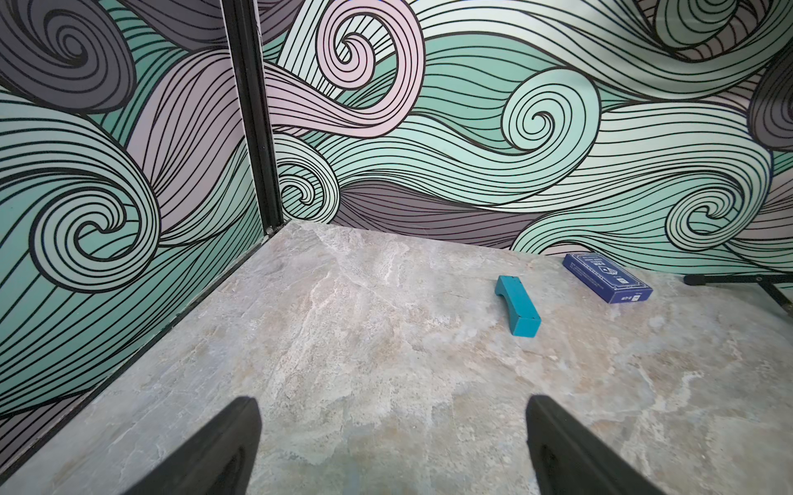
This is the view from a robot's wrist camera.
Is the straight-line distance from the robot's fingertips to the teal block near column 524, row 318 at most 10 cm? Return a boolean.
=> false
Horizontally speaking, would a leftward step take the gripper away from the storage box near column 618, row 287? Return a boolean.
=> true
